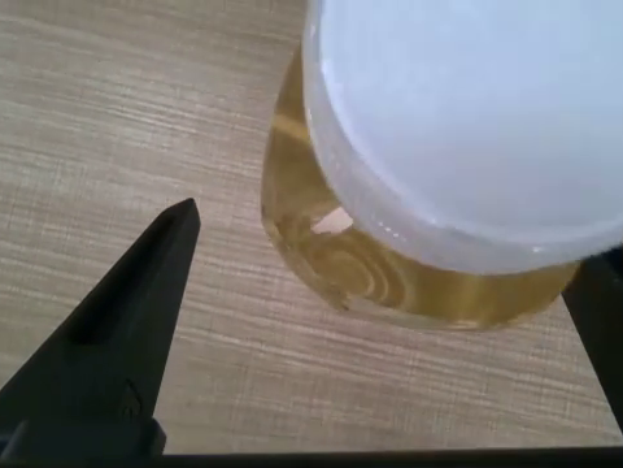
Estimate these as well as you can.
What is the depth value of the point at (x=17, y=198)? Answer in a sentence.
Relative to the camera, the point at (x=17, y=198) sits at a depth of 22.5 centimeters.
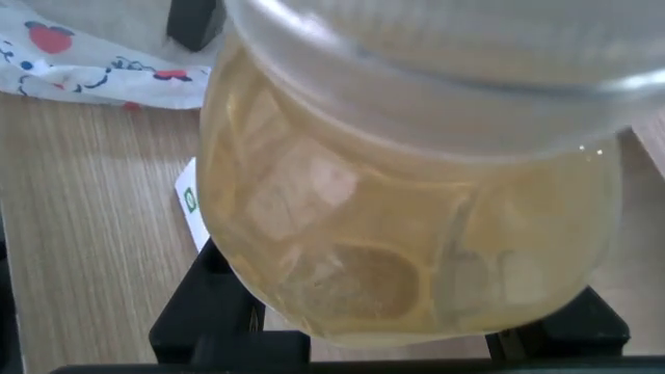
What is the depth value of the point at (x=32, y=207)? Answer in a sentence.
Relative to the camera, the point at (x=32, y=207) sits at a depth of 22.5 centimeters.
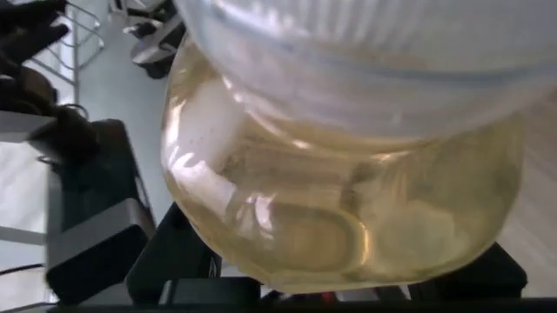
What is the depth value of the point at (x=111, y=72)? Answer in a sentence.
Relative to the camera, the point at (x=111, y=72) sits at a depth of 228.6 centimeters.
